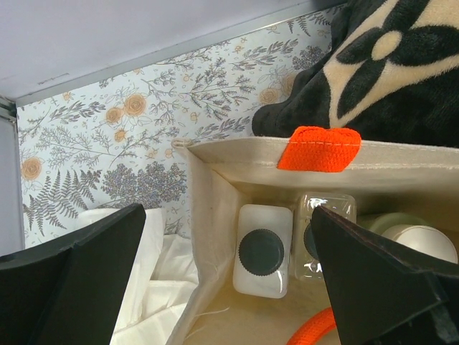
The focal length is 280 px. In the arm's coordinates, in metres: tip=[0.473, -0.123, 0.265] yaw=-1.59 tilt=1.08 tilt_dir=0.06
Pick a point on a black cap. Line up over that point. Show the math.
Black cap: pixel (260, 247)
Spot straight below the gripper: (242, 219)
Error right in the picture: about 0.016 m
Error up in the picture: about -0.022 m
Picture right, in the arm's axes = (cos(yaw), sin(yaw)) = (cos(-1.59), sin(-1.59)) = (-0.019, -1.000)
Picture up, in the arm's axes = (-sin(yaw), cos(yaw)) = (1.000, -0.019)
Move = error right * picture right + error up * picture up = 0.016 * (-0.019, -1.000) + (-0.022) * (1.000, -0.019) = (-0.022, -0.016) m
Target = tip + move = (0.473, -0.123) + (-0.022, -0.016) = (0.451, -0.139) m
Length of the move = sqrt((-0.022)^2 + (-0.016)^2) = 0.027 m
Lined up before moving (within 0.02 m)? 0.027 >= 0.02, so no
